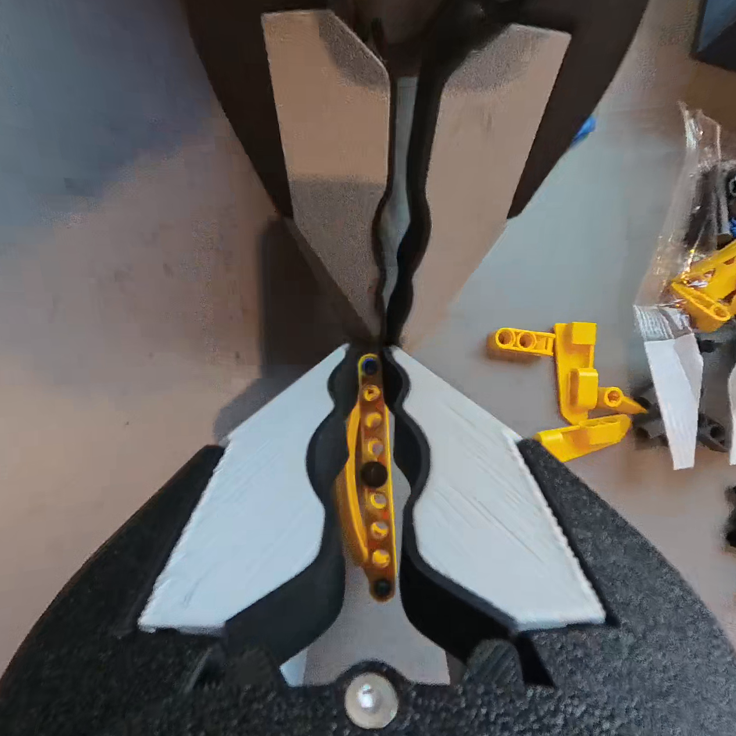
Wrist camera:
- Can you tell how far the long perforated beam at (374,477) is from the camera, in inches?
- Depth: 5.1 inches.
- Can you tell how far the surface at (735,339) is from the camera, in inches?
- Depth: 7.2 inches.
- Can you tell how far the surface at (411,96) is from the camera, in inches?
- Depth: 7.1 inches.
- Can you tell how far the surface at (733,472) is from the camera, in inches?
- Depth: 7.2 inches.
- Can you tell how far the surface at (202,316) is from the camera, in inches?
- Depth: 6.6 inches.
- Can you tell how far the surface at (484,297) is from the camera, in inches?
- Depth: 7.0 inches.
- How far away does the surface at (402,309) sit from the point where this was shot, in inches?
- I'd estimate 5.7 inches.
